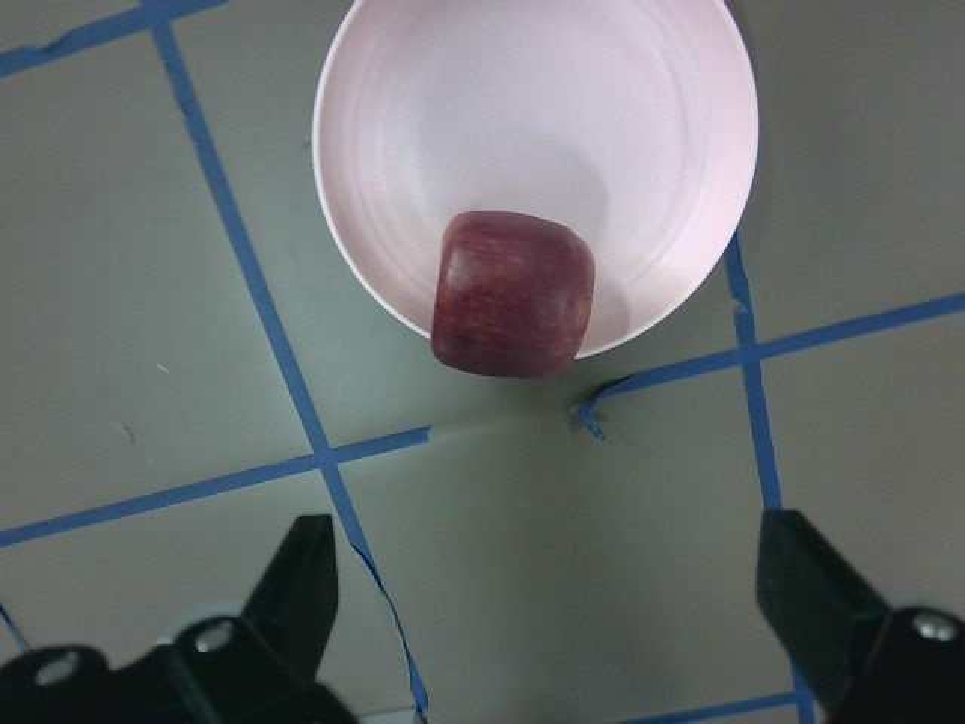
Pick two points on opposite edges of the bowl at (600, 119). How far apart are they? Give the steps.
Actual size ~ 19.7 cm
Opposite edges: (315, 178), (751, 178)
Size in the image = 751 - 315 = 436 px
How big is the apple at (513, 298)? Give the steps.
Actual size ~ 7.0 cm
Opposite edges: (504, 375), (524, 215)
Size in the image = sqrt((524 - 504)**2 + (375 - 215)**2) = 161 px
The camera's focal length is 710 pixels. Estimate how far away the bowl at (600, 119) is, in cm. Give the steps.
Distance from the camera = focal length * actual size / size in the image = 710 * 19.7 / 436 = 32.1 cm
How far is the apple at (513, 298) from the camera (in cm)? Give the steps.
Distance from the camera = focal length * actual size / size in the image = 710 * 7.0 / 161 = 30.9 cm
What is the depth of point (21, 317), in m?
0.376
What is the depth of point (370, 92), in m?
0.322
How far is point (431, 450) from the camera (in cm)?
40.3
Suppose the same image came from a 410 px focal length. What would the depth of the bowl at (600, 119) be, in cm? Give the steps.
Distance from the camera = focal length * actual size / size in the image = 410 * 19.7 / 436 = 18.5 cm
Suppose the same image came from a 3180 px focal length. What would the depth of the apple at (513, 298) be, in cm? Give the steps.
Distance from the camera = focal length * actual size / size in the image = 3180 * 7.0 / 161 = 138.3 cm
